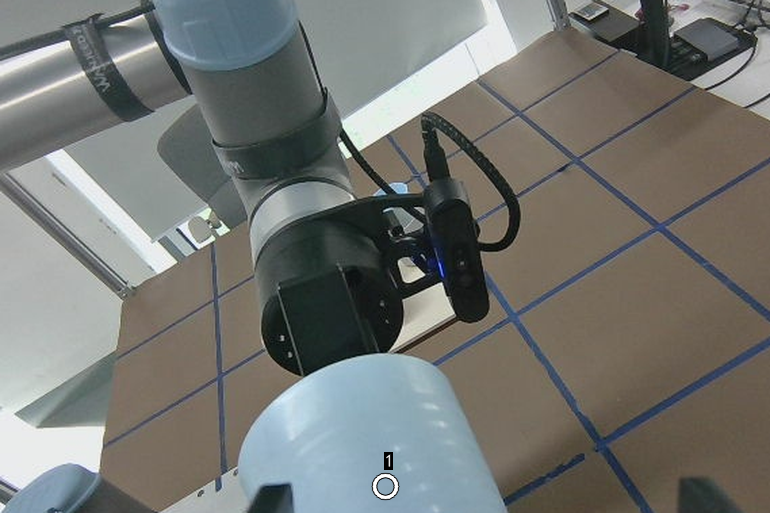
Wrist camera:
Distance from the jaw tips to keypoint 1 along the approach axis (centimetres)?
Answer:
Approx. 3.1cm.
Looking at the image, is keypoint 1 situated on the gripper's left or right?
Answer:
Left, that's it.
